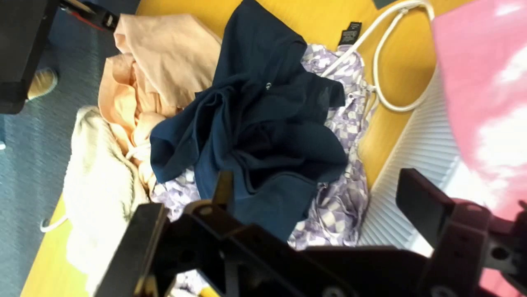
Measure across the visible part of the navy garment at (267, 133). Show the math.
Real span ≈ 18.2 cm
Opposite edges: (205, 90), (335, 180)
Span in pixels = √((335 − 205)² + (180 − 90)²) = 158 px
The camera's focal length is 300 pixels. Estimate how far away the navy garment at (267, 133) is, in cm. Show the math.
Distance = focal length × real span / span in pixels = 300 × 18.2 / 158 = 34.6 cm
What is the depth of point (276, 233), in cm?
33.2
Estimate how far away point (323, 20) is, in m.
0.40
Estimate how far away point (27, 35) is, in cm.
34.7
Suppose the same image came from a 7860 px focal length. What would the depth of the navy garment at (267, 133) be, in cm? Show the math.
Distance = focal length × real span / span in pixels = 7860 × 18.2 / 158 = 905.4 cm
